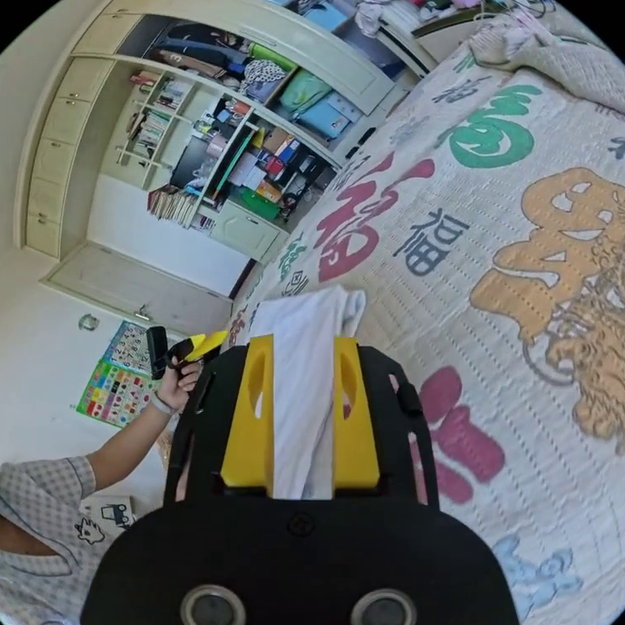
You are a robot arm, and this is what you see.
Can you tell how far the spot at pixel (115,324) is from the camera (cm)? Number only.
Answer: 162.9
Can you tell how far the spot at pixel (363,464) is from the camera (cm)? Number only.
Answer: 5.7
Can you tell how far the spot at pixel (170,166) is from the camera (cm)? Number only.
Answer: 176.5
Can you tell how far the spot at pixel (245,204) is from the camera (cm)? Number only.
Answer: 185.6
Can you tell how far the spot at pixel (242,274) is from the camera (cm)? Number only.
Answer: 280.0
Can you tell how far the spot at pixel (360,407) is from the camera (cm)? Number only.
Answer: 7.5
